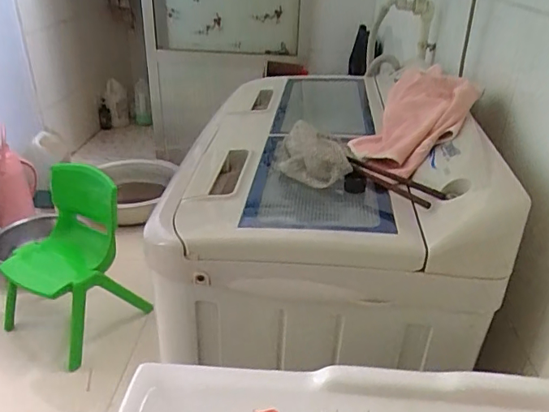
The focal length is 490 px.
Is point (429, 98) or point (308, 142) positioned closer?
point (308, 142)

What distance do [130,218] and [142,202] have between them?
98 mm

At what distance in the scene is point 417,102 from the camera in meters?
0.747

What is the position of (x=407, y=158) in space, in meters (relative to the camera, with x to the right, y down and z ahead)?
(0.190, -0.068, 0.704)

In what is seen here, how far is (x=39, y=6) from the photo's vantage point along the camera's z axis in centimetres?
193.6

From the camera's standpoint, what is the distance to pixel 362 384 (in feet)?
1.609

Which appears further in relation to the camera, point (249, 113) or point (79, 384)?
point (79, 384)

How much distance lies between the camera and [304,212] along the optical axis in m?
0.680

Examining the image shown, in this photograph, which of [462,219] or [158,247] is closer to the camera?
[462,219]

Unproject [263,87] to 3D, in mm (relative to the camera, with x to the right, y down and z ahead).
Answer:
(-25, -272, 1133)

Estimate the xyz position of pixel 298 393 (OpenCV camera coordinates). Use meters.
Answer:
(0.024, 0.189, 0.495)

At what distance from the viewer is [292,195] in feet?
2.269

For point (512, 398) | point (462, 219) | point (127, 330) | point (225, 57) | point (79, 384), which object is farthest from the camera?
point (225, 57)

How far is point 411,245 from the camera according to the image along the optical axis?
544 millimetres

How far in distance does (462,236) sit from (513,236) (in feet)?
0.171

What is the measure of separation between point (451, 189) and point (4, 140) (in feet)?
6.821

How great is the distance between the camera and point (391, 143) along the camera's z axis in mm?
755

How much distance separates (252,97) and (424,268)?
683 millimetres

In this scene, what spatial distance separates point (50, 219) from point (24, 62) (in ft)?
2.307

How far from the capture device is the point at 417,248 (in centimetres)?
54.2

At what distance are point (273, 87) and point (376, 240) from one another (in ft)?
2.194

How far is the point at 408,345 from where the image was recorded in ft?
2.050

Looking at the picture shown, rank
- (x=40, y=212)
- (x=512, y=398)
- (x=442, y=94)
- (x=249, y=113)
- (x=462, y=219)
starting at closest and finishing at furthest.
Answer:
(x=512, y=398)
(x=462, y=219)
(x=442, y=94)
(x=249, y=113)
(x=40, y=212)
